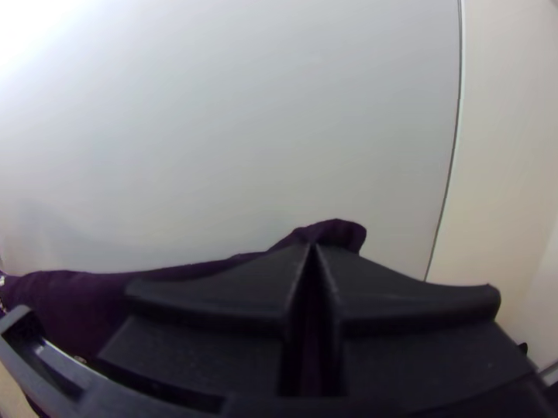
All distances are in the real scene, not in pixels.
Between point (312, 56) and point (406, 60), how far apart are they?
25.5cm

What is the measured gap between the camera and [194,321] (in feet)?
0.133

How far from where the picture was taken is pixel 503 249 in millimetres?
846

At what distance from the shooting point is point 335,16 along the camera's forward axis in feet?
1.646

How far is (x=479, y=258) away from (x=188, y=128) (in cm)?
111.3

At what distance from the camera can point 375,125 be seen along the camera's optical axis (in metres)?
0.616

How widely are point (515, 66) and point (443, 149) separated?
1.534 feet

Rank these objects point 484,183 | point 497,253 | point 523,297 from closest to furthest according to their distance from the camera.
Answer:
1. point 484,183
2. point 497,253
3. point 523,297

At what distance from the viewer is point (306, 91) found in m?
0.573

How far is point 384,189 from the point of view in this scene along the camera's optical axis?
686mm

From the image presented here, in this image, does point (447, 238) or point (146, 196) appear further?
point (447, 238)

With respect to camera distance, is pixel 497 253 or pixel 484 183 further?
pixel 497 253

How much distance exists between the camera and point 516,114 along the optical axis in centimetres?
61.5

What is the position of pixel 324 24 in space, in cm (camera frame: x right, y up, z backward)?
(9.5, 43.2, -50.9)

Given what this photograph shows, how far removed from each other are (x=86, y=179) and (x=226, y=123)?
0.446 meters

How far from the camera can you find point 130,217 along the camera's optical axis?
0.657m

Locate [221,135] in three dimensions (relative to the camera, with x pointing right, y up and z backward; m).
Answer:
(-0.138, 0.169, -0.597)

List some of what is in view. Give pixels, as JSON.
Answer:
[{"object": "t-shirt", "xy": [333, 232]}]
